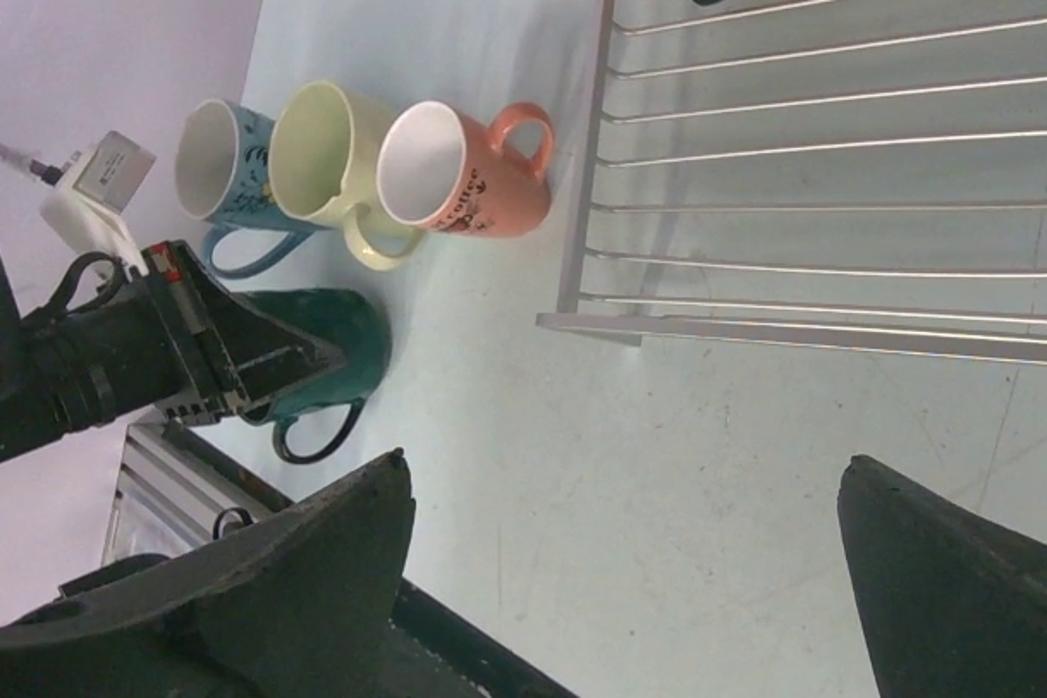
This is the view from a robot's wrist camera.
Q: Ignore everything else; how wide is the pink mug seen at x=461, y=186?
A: Approximately 6 centimeters.
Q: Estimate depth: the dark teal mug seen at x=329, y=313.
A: Looks like 49 centimeters.
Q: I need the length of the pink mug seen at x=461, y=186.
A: close to 9 centimeters
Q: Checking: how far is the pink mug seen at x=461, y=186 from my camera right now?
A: Depth: 39 centimeters.
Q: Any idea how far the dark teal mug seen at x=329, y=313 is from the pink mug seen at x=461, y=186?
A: It comes to 16 centimeters.
